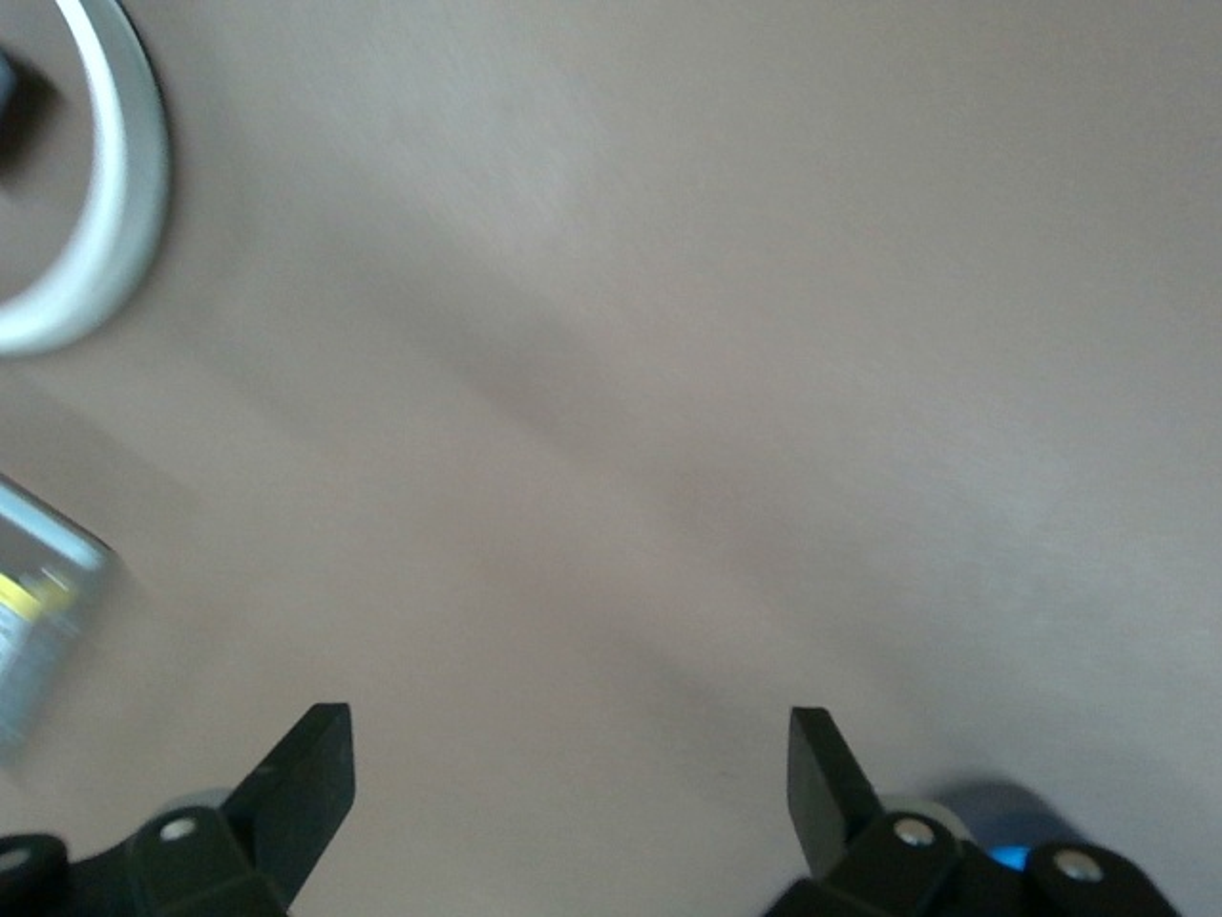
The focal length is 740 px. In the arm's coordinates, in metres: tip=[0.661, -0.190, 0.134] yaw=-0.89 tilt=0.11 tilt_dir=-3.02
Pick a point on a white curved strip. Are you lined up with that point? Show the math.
White curved strip: at (104, 258)
Spot straight below the gripper: (612, 557)
Offset right in the picture ≈ -0.184 m
Offset up in the picture ≈ 0.121 m
Picture right, in the arm's axes = (cos(yaw), sin(yaw)) = (cos(-0.89), sin(-0.89)) = (0.629, -0.777)
Picture up, in the arm's axes = (-sin(yaw), cos(yaw)) = (0.777, 0.629)
Move = offset right × picture right + offset up × picture up = -0.184 × (0.629, -0.777) + 0.121 × (0.777, 0.629) = (-0.022, 0.219) m
New position = tip + move = (0.661, -0.190) + (-0.022, 0.219) = (0.639, 0.029) m
Distance to move = √((-0.022)² + 0.219²) = 0.220 m
Lined up (within 0.02 m)? 0.220 ≥ 0.02, so no
